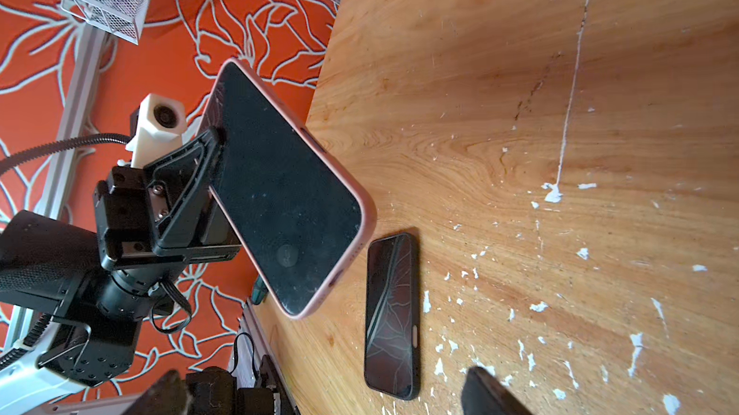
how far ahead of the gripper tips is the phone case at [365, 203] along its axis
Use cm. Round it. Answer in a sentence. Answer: The fingertips would draw level with the phone case at [365, 203] after a forward move of 6 centimetres.
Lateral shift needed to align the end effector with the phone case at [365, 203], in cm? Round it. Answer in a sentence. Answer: The TCP must translate sideways to align with the phone case at [365, 203], by 2 centimetres right.
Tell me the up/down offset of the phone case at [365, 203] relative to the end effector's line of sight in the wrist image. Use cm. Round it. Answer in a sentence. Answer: In the eye-in-hand camera, the up/down gap between the gripper's aim and the phone case at [365, 203] is 3 centimetres up.
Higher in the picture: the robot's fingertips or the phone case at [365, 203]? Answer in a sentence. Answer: In the picture, the phone case at [365, 203] appears higher than the robot's fingertips.
